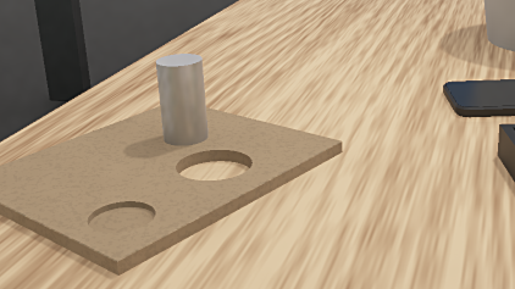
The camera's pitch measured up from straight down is 68°.
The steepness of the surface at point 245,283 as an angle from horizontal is 0°.
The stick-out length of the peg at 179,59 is 5.7 cm.
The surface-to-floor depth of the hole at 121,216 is 0.4 cm.
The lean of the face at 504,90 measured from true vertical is 90°.
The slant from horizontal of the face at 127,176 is 0°.
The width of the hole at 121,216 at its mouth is 3.8 cm.
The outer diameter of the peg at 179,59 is 3.2 cm.
